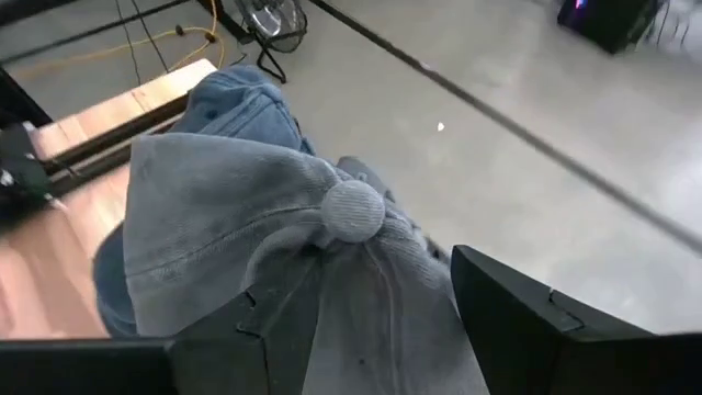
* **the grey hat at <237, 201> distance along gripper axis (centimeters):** 1.4
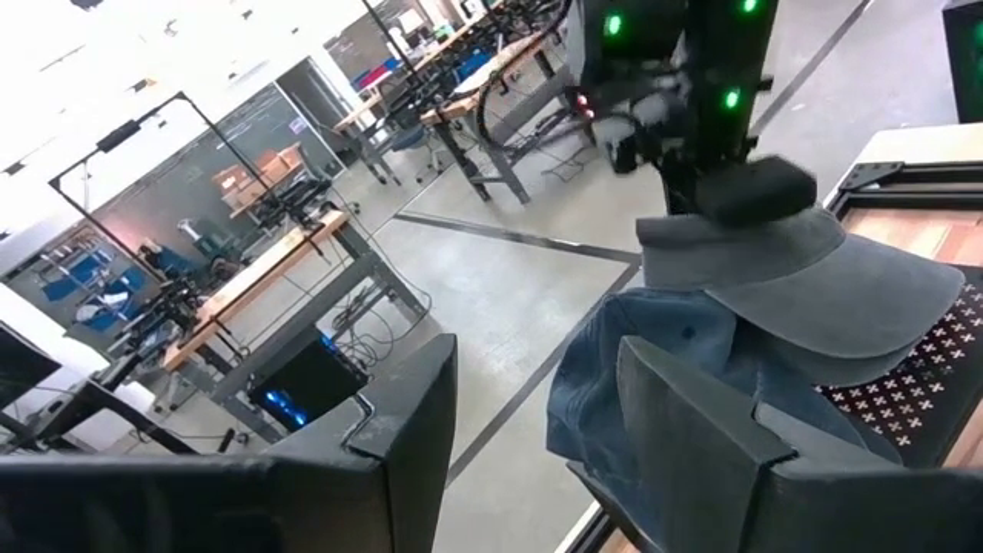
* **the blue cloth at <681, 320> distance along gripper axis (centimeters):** 24.3
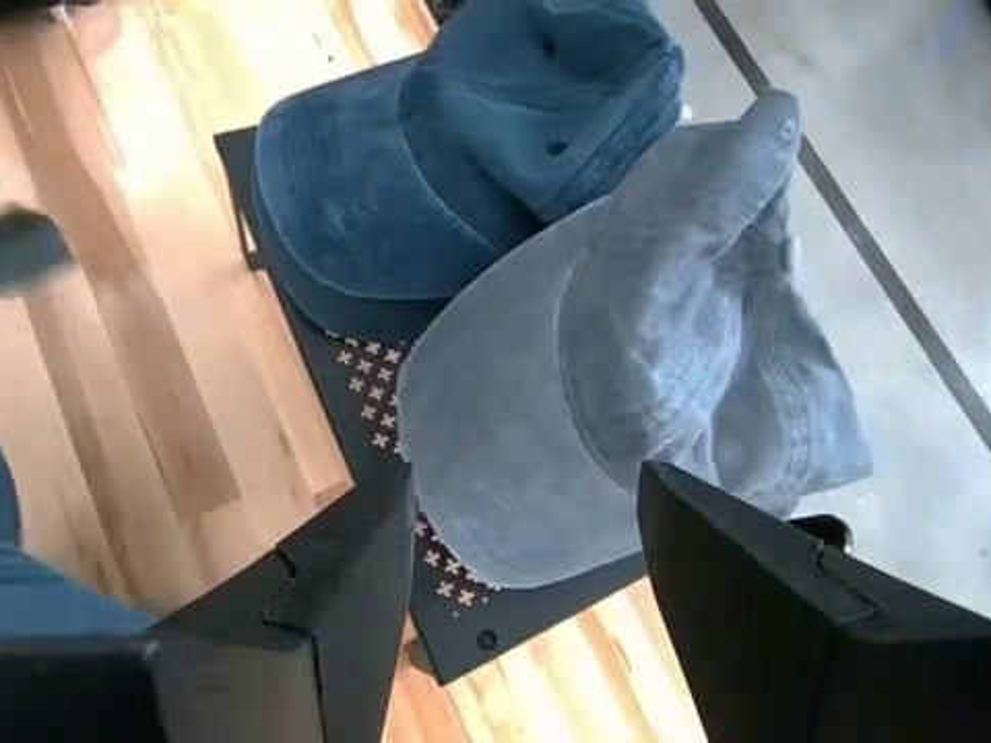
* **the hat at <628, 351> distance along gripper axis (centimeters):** 14.5
